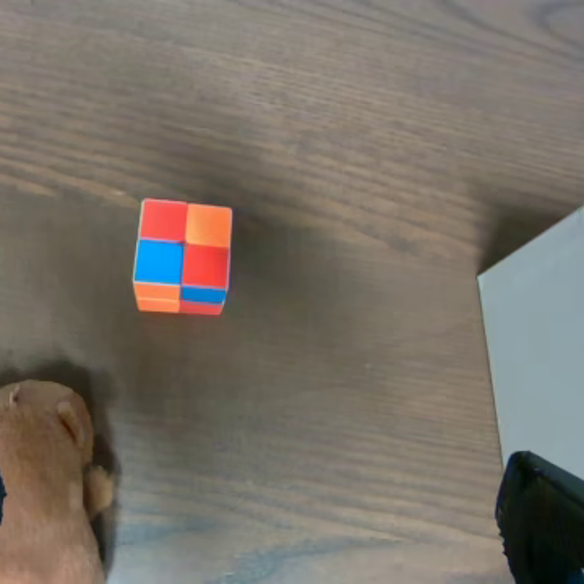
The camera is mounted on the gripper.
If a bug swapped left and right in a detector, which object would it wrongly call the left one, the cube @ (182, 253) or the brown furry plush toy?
The cube
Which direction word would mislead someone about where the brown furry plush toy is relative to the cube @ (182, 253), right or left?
Right
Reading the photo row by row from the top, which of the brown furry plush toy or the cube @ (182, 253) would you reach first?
The cube
